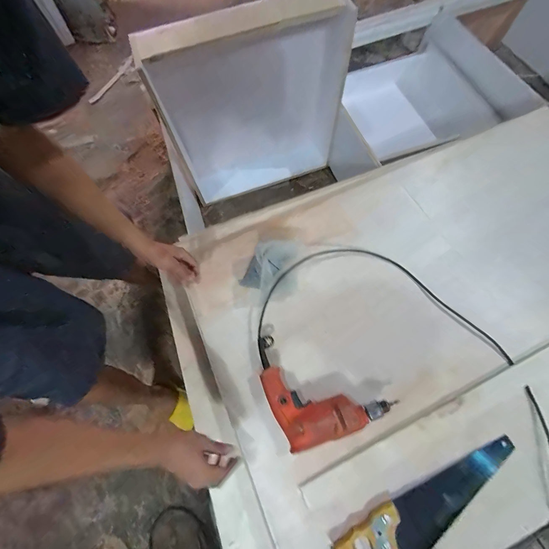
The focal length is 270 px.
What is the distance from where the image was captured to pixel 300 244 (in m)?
0.693

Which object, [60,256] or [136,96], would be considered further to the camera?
[136,96]

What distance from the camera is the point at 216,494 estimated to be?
0.575 meters

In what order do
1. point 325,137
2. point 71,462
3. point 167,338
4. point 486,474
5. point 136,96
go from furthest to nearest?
point 136,96 > point 325,137 > point 167,338 > point 486,474 > point 71,462

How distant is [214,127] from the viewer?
4.923 ft

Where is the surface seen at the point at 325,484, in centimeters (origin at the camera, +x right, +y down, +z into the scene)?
(10.1, 42.0, 53.5)

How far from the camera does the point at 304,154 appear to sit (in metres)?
1.327

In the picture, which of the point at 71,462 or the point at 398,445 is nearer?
the point at 71,462

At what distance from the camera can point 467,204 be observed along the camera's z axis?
961 mm

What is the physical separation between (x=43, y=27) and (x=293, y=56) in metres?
1.605

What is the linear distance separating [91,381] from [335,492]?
1.784 feet

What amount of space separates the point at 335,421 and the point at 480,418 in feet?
1.007

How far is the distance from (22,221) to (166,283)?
1.123ft

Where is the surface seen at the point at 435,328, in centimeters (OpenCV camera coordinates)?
(37.2, 12.5, 61.6)

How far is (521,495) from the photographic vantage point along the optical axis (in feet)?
1.619

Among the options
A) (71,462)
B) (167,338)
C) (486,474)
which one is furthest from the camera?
(167,338)

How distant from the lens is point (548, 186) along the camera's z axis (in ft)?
2.794

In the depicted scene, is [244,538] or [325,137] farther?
[325,137]

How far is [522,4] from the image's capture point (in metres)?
1.545

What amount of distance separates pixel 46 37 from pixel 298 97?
5.413 ft

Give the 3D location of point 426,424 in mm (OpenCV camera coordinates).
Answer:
(309, 305, 543)

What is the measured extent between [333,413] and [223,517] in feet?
1.069

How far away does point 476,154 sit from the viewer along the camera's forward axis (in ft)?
2.897
